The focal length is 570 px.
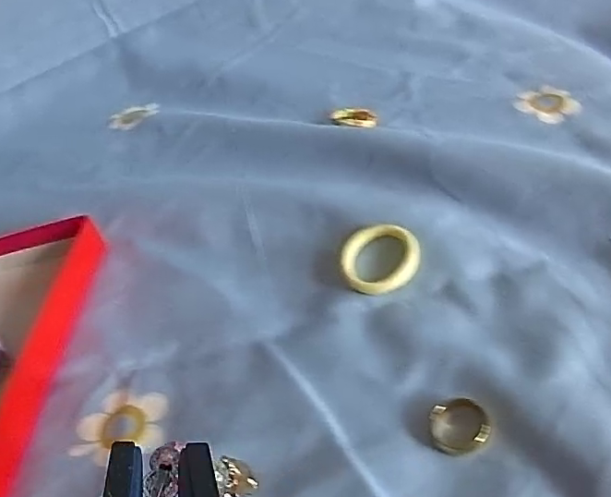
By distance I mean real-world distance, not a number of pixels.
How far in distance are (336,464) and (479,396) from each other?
0.063 metres

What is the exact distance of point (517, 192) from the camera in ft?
0.934

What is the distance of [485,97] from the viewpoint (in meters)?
0.376

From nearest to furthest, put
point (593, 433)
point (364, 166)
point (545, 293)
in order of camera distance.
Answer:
point (593, 433)
point (545, 293)
point (364, 166)

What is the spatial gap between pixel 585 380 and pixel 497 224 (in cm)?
9.8

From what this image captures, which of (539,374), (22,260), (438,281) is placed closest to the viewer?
(539,374)

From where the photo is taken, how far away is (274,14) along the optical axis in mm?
492

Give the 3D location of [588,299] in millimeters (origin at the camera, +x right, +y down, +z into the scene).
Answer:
(131, 19, 236)

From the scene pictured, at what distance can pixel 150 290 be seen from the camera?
31.4cm

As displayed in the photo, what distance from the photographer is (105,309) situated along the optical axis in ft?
1.024

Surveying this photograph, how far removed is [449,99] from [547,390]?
23.3 centimetres

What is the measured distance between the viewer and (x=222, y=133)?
1.312 ft

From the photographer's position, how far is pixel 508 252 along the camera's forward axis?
0.267 meters

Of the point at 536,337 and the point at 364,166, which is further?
the point at 364,166

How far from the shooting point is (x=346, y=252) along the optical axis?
0.285 m

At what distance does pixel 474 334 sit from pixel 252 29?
364 mm

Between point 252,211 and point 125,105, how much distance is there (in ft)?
0.758

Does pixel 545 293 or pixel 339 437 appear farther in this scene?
pixel 545 293

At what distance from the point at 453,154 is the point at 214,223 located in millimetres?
146

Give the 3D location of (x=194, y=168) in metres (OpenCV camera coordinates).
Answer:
(-0.075, -0.055, 0.383)

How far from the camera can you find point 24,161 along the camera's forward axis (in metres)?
0.475

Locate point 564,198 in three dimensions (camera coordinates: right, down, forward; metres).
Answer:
(0.137, -0.028, 0.274)

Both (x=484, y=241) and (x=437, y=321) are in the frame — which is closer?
(x=437, y=321)
